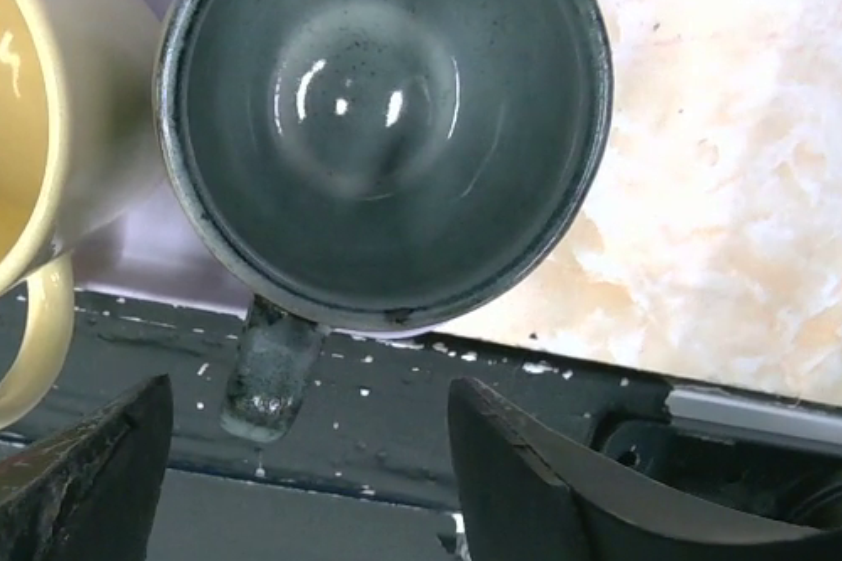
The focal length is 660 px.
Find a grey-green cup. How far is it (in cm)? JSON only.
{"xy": [386, 69], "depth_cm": 17.9}
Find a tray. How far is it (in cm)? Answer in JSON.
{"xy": [147, 255], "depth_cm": 21.0}
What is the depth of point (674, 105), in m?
0.199
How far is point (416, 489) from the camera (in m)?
0.238
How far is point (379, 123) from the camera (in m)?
0.185
